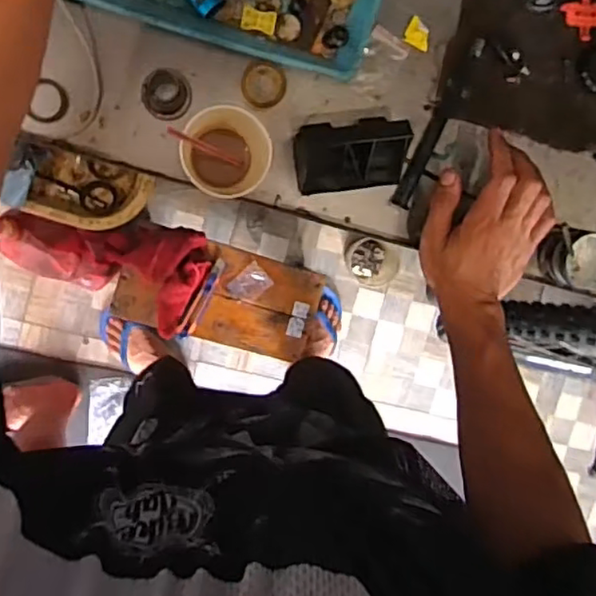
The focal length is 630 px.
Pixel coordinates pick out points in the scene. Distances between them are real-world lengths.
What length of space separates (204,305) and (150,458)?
0.84 metres

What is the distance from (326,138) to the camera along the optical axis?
1.796 feet

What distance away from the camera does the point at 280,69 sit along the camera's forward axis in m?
0.57

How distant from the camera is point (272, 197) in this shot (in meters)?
0.59

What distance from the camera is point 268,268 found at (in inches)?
49.01

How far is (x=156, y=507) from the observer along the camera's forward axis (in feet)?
1.08

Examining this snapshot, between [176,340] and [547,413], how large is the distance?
3.104 ft

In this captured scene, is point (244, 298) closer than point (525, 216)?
No

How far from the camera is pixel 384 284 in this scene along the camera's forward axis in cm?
149.7

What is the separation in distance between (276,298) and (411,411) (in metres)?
0.53

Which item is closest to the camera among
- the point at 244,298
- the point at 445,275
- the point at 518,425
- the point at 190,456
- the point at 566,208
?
the point at 190,456

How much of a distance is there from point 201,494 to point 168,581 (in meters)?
0.07

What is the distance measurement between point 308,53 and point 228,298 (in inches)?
28.04

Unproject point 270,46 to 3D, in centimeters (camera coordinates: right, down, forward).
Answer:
(-2.5, -22.3, 55.9)

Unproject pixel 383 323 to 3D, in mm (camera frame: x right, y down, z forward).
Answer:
(205, 62, 1529)

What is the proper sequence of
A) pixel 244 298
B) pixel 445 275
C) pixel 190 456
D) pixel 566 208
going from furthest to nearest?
pixel 244 298 > pixel 566 208 > pixel 445 275 > pixel 190 456

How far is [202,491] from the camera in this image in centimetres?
34.2

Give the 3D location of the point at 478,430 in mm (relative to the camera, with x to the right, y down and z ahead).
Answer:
(151, 111, 534)

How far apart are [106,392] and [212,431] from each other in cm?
83.2

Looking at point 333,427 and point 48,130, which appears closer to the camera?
point 48,130

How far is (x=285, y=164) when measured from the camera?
0.60 metres

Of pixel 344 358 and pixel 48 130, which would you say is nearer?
pixel 48 130

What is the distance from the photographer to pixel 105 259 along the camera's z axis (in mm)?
1198
